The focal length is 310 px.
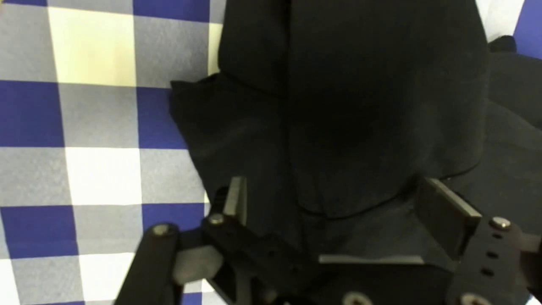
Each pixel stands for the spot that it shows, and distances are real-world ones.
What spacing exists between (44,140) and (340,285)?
0.690 ft

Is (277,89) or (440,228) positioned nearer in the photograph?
(440,228)

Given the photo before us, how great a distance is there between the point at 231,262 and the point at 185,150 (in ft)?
0.451

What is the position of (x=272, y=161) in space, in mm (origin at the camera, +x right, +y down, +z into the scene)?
(-1, 5, 218)

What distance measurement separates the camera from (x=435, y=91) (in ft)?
0.632

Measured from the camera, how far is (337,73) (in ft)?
0.610

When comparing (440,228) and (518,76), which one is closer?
(440,228)

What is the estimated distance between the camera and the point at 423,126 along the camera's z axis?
19.6cm

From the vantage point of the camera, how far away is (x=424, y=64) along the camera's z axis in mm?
188

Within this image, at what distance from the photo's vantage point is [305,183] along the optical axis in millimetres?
209

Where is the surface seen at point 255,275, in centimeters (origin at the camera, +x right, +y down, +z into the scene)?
(-0.5, 3.6, 9.1)

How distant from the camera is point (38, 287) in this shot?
236 millimetres

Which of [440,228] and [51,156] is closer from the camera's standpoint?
[440,228]

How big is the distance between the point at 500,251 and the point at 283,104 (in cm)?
14.4

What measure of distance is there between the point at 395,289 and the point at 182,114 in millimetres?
165

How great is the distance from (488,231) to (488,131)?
0.480ft

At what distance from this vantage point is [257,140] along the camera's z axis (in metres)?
0.212

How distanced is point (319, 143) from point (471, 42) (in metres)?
0.107

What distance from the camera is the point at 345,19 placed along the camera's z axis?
0.586 ft

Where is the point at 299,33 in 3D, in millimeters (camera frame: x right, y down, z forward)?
(16, -70, 181)

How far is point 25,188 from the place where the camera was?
21.1cm
